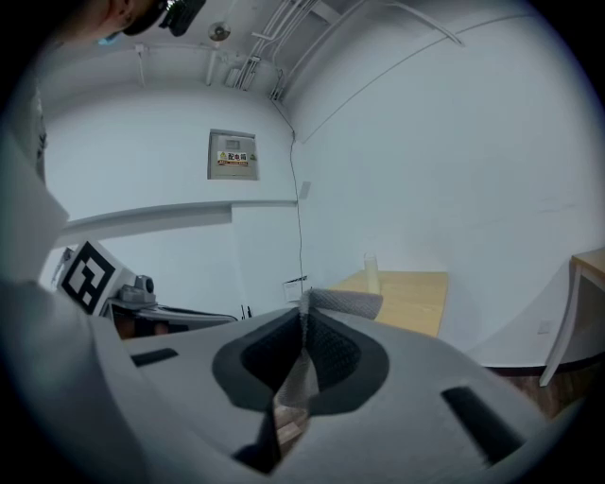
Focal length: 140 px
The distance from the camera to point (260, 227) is 125.2 centimetres.
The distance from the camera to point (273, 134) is 138.7 centimetres.
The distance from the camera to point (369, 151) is 87.0 centimetres.
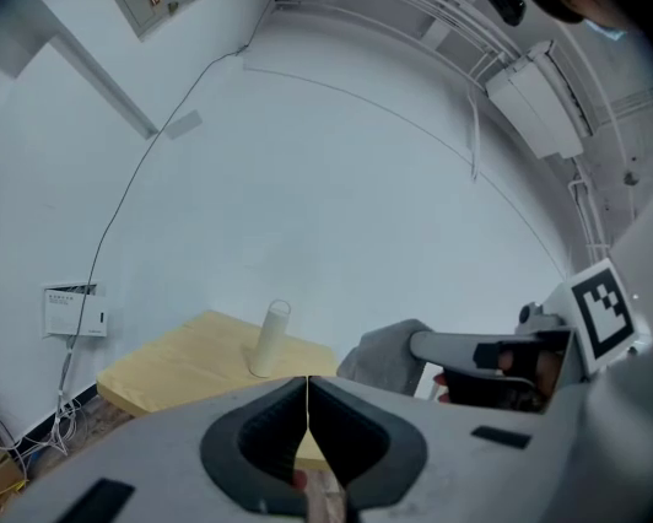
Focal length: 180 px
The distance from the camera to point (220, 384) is 30.3 centimetres.
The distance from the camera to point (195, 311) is 70.0 centimetres.
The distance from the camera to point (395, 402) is 6.8 centimetres.
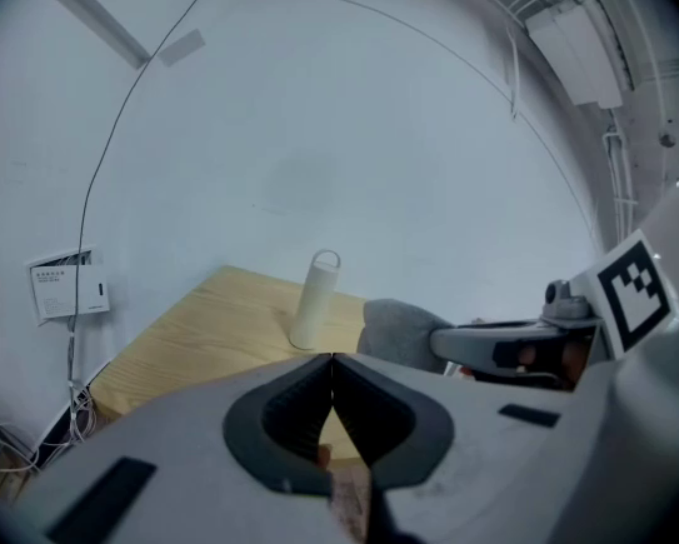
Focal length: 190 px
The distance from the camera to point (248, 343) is 33.1 centimetres.
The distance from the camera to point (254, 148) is 54.8 centimetres.
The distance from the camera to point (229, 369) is 25.7 centimetres.
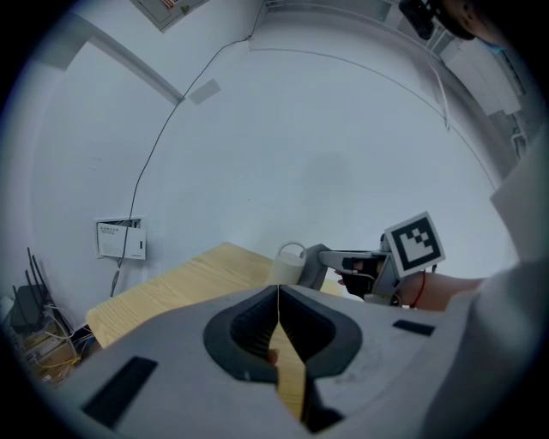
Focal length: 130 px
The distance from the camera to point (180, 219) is 67.9 centimetres.
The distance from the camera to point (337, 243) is 57.8 centimetres.
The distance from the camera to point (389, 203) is 52.6 centimetres.
